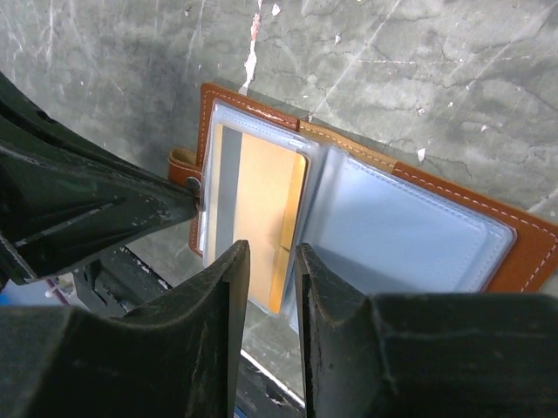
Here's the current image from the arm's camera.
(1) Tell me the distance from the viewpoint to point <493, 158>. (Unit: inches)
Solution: 4.3
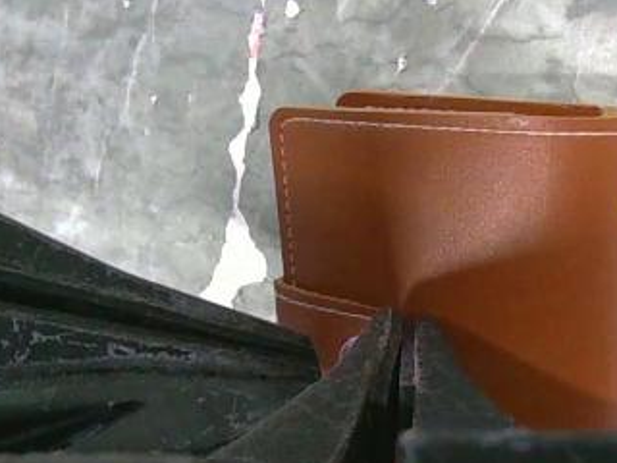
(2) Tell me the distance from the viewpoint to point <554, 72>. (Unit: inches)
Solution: 5.4
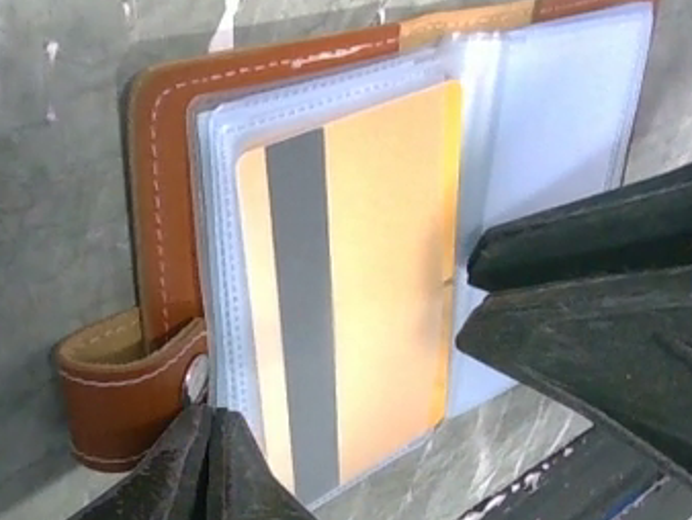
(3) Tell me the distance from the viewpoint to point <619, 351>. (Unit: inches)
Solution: 6.0
